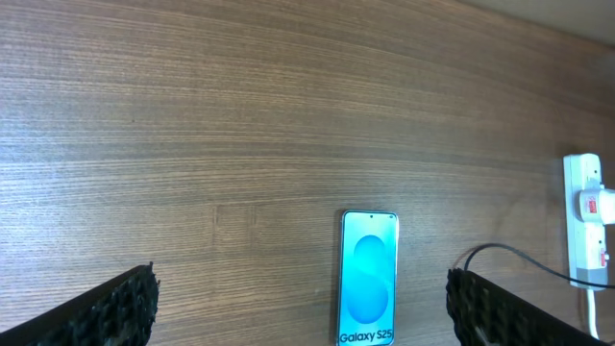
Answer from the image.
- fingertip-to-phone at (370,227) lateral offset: Right by 6.9 centimeters
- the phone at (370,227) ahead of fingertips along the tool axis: 21.3 centimeters
